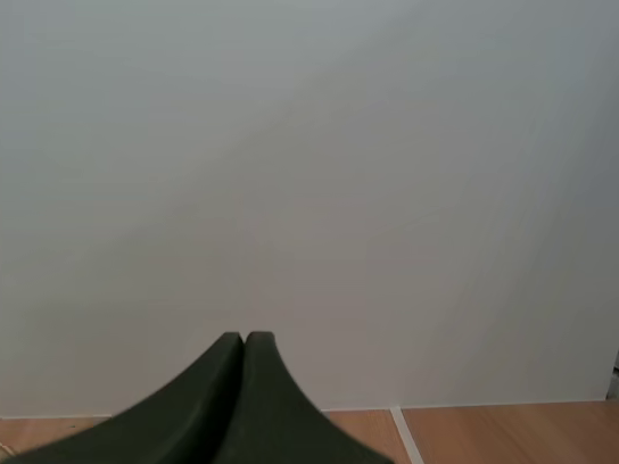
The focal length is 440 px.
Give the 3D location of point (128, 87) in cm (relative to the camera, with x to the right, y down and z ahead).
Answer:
(-16.0, -12.8, 38.2)

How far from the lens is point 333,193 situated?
0.432 metres

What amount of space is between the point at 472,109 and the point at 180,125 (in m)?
0.271

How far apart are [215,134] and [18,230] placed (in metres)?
0.214

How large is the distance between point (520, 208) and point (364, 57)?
8.70 inches

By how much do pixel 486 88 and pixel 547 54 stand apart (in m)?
0.060

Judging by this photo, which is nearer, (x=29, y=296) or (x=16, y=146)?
(x=16, y=146)

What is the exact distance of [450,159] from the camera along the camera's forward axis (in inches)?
16.94

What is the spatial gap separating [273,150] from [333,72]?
0.089 metres

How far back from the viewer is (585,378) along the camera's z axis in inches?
21.14

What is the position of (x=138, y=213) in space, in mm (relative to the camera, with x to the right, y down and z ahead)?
(-165, -18, 420)

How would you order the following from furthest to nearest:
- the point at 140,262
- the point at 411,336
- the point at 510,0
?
the point at 411,336
the point at 140,262
the point at 510,0

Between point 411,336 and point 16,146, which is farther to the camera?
point 411,336

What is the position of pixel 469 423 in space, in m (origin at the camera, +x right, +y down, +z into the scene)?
(0.172, 0.207, 0.478)

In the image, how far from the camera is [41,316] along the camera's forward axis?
446mm

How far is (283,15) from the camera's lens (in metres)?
0.375

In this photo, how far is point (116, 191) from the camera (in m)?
0.411

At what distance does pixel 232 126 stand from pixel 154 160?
0.263 feet

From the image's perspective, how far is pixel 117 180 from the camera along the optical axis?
408 mm

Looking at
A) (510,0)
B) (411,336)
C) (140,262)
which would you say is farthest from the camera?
(411,336)

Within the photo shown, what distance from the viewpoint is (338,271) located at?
460 millimetres

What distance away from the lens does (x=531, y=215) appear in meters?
0.458

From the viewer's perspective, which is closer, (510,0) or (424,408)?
(510,0)
